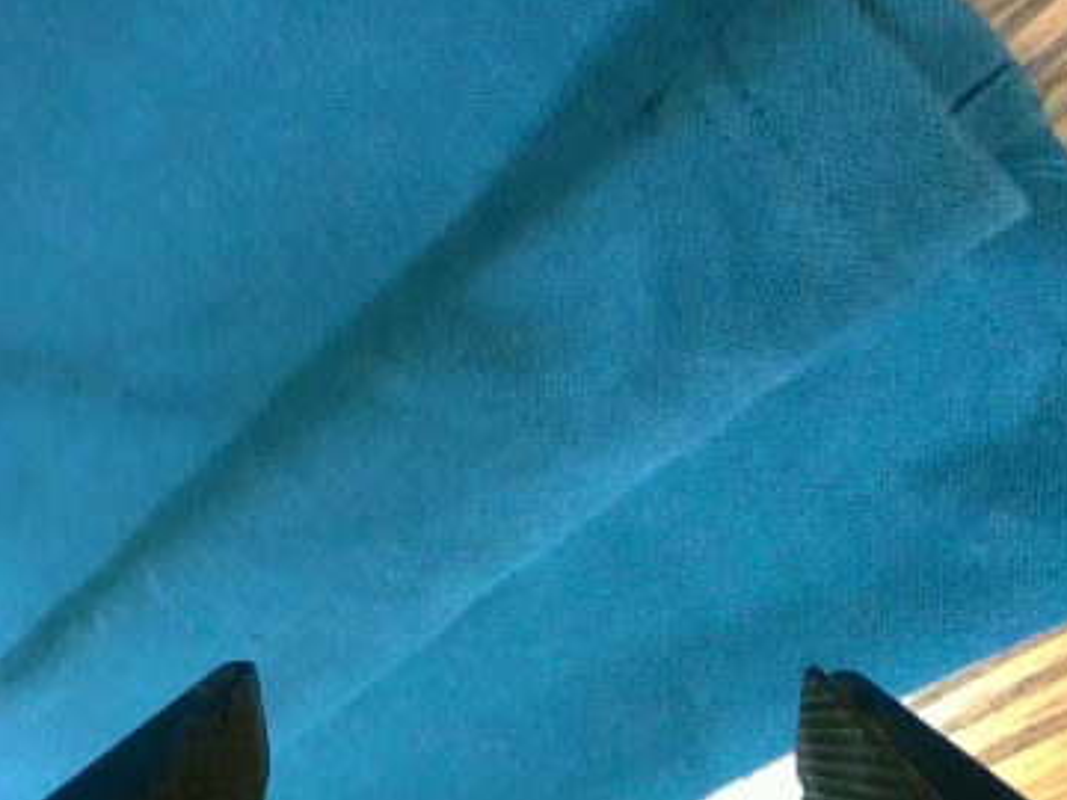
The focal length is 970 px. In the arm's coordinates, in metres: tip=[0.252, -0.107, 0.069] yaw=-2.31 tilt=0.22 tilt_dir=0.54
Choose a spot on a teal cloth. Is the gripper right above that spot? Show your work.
Teal cloth: pixel (380, 259)
Spot straight below the gripper: (647, 411)
Error right in the picture ~ -0.049 m
Error up in the picture ~ 0.021 m
Picture right, in the arm's axes = (cos(yaw), sin(yaw)) = (cos(-2.31), sin(-2.31)) = (-0.674, -0.739)
Picture up, in the arm's axes = (-sin(yaw), cos(yaw)) = (0.739, -0.674)
Move = error right * picture right + error up * picture up = -0.049 * (-0.674, -0.739) + 0.021 * (0.739, -0.674) = (0.049, 0.022) m
Goal = tip + move = (0.252, -0.107) + (0.049, 0.022) = (0.301, -0.085) m
Distance to move = sqrt(0.049**2 + 0.022**2) = 0.054 m
Lined up (within 0.02 m)? 0.054 >= 0.02, so no
